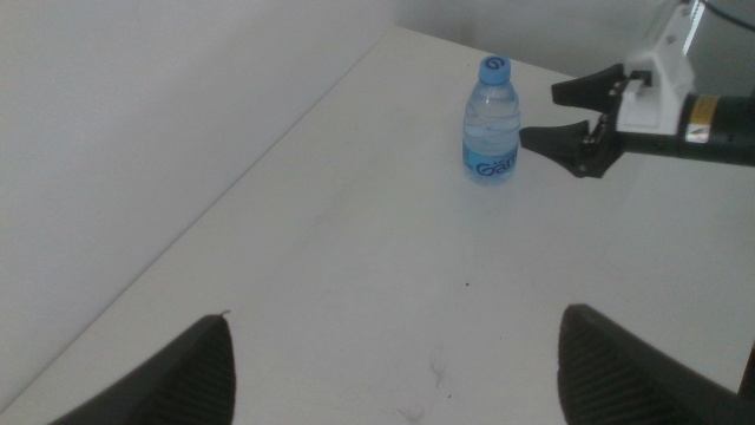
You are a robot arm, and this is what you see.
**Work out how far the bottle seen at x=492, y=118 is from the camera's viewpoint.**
58.0 cm

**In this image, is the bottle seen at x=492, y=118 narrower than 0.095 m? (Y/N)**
Y

